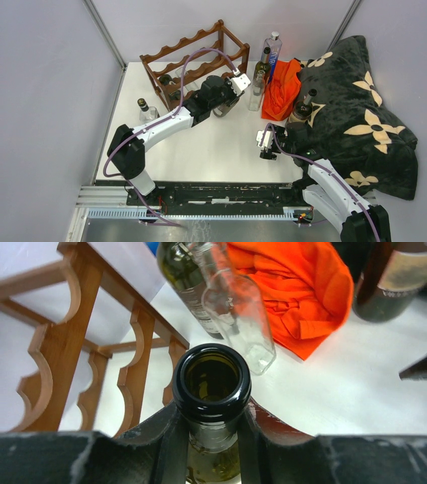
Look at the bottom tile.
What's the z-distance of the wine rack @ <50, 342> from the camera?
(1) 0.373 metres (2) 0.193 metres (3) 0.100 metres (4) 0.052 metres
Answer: (2)
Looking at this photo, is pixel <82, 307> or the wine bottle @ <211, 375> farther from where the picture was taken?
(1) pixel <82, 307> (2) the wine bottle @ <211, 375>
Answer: (1)
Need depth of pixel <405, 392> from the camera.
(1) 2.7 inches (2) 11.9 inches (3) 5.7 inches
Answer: (2)
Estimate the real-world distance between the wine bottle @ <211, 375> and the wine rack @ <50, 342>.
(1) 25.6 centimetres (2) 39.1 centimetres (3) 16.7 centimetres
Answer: (3)
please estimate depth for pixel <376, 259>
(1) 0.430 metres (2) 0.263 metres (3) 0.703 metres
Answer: (2)
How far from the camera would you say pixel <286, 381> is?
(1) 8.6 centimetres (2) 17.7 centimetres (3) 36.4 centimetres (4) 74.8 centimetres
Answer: (3)
